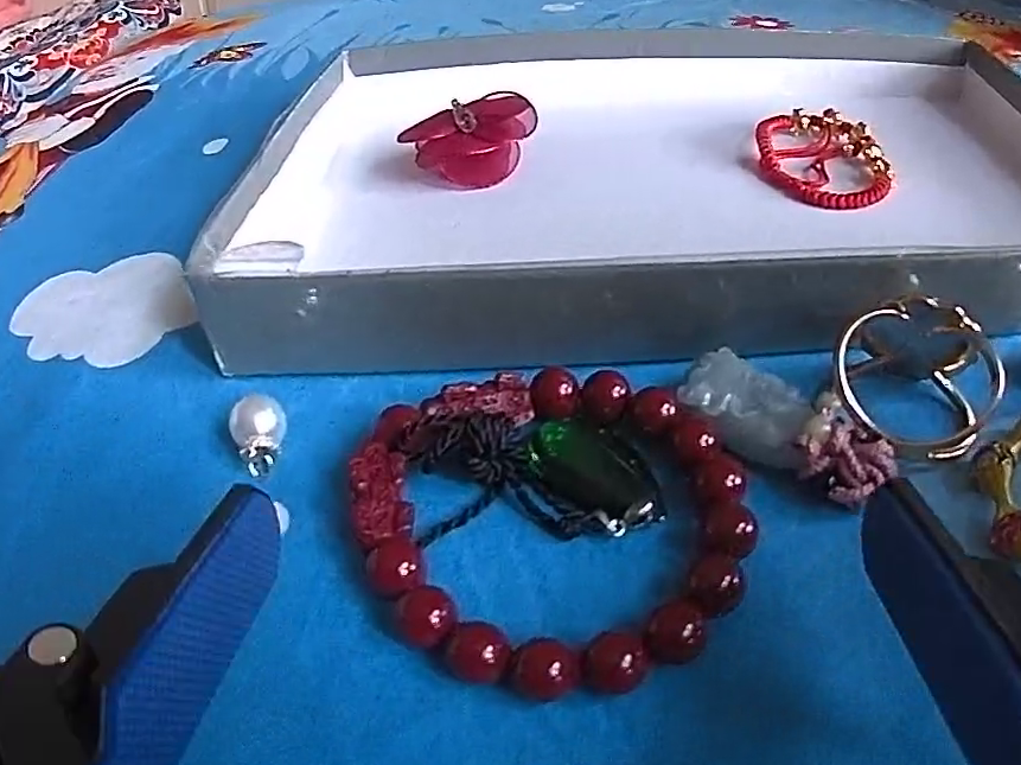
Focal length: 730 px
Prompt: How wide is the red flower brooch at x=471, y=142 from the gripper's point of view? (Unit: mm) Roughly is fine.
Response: It measures about 42 millimeters.

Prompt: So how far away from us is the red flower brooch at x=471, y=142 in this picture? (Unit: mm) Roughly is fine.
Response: That's 239 millimeters.

